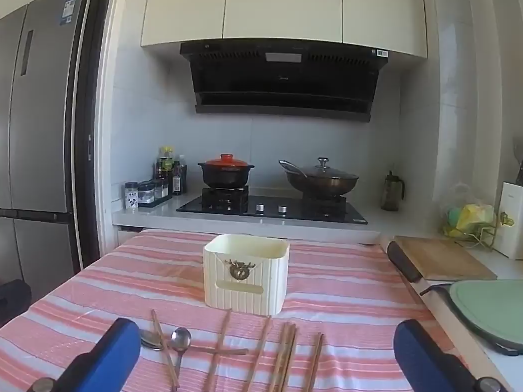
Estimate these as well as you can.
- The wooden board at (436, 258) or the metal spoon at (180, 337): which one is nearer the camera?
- the metal spoon
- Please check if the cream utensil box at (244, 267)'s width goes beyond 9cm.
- yep
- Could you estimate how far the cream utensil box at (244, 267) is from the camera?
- 57.5cm
